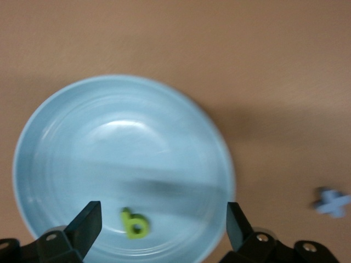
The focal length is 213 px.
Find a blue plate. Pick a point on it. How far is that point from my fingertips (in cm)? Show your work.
Where the fingertips would meet: pixel (164, 214), depth: about 16.4 cm
Blue plate: pixel (66, 142), depth: about 20.5 cm
Forward = object depth - fingertip depth = 20.5 - 16.4 = 4.1 cm
Right of the fingertips: about -9.8 cm
Down from the fingertips: about -5.4 cm
Straight-line distance = sqrt(forward^2 + right^2 + down^2) = sqrt(4.1^2 + (-9.8)^2 + (-5.4)^2) = 11.9 cm
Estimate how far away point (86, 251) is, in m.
0.126
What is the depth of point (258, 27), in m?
0.184
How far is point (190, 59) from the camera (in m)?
0.192
